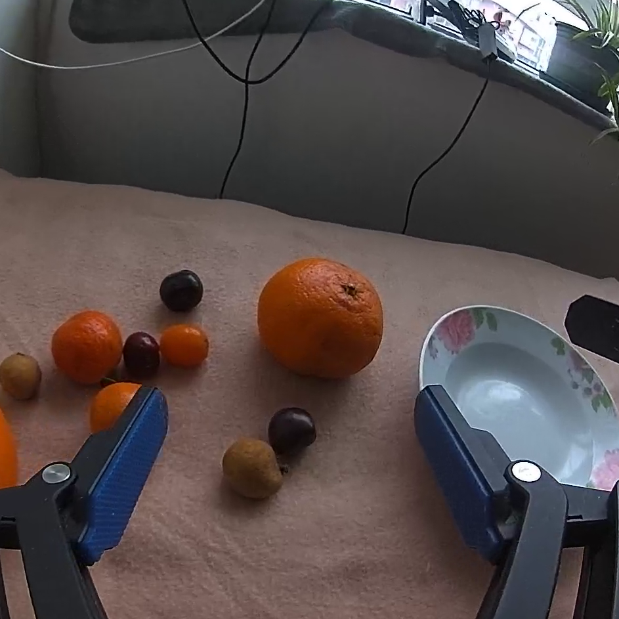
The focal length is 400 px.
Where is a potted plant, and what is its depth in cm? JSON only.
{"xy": [600, 50], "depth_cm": 37.4}
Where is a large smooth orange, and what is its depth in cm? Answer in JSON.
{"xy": [319, 314], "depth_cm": 21.1}
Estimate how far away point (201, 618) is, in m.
0.12
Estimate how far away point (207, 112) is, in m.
0.43
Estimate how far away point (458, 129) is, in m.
0.45
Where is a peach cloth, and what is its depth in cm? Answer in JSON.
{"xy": [344, 587], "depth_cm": 14.8}
